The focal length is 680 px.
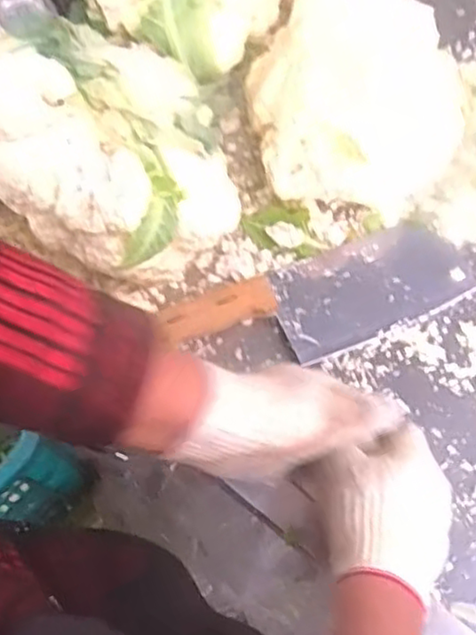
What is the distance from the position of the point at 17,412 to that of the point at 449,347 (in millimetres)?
380

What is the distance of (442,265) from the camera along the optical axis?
626 millimetres

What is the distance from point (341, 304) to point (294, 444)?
9.22 inches

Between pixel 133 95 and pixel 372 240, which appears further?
pixel 372 240

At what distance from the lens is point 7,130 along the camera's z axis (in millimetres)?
508

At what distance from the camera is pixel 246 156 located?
0.67 meters

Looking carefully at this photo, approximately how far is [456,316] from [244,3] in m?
0.32

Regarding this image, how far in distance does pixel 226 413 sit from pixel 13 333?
11.9 centimetres

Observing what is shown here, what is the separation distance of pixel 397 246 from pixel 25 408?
1.263ft

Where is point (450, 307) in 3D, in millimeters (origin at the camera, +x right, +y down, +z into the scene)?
(185, -2, 608)

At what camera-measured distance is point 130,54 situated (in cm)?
53.6

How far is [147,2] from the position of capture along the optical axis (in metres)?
0.58

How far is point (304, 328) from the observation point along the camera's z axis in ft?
1.91

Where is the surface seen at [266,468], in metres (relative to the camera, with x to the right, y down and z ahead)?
(0.017, 0.095, 0.406)

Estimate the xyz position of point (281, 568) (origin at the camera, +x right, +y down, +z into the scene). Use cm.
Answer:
(4.1, 24.1, 61.0)

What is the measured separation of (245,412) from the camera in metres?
0.38

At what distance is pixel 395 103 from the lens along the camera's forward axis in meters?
0.57

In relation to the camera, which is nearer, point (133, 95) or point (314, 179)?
point (133, 95)

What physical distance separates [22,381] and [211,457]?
0.374ft

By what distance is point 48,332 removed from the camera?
346mm
